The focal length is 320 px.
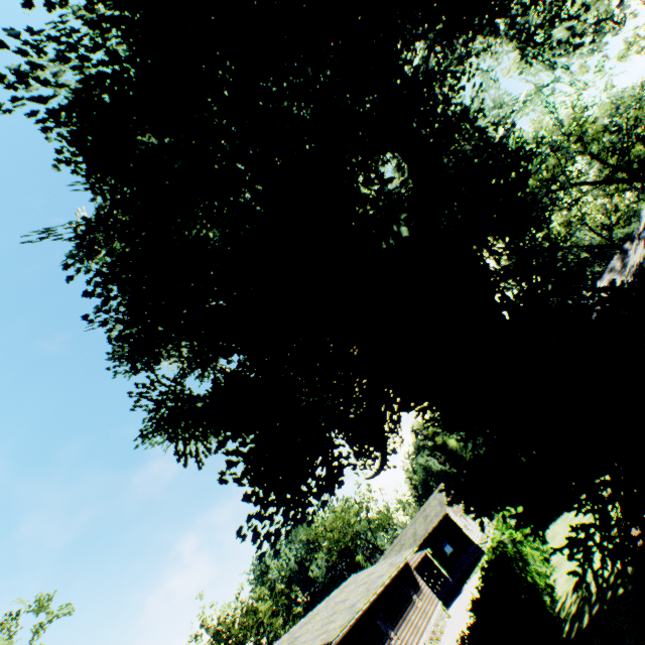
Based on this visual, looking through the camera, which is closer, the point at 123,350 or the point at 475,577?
the point at 123,350

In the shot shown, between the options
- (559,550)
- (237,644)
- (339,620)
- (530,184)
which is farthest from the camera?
(237,644)

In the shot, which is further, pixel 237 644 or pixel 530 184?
pixel 237 644

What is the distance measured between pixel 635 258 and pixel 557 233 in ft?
121

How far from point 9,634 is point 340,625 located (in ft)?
68.3

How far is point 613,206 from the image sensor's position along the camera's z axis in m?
44.8

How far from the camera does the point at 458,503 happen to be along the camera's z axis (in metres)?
8.81

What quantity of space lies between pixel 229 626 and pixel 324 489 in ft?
195

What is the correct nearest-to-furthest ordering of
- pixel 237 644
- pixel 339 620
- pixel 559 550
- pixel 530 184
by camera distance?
pixel 559 550 → pixel 339 620 → pixel 530 184 → pixel 237 644

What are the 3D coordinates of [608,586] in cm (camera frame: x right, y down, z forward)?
(844, 778, 952)

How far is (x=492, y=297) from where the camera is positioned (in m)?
10.3

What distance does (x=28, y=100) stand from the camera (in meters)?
10.2

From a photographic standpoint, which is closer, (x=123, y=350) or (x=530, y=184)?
(x=123, y=350)

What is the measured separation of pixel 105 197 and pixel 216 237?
5.62 meters

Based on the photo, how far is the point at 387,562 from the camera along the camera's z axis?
85.4 ft

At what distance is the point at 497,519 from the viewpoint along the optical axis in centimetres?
1861

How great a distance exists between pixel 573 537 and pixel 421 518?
33562 mm

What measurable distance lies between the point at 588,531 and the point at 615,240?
9168 cm

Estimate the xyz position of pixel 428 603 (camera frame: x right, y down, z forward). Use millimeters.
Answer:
(7809, 20616, 23688)

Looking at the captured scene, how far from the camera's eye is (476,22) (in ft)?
36.4

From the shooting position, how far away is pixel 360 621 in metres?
18.7

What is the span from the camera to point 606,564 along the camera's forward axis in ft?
24.1

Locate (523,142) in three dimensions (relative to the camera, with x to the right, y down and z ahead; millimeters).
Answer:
(11251, -10067, 18047)
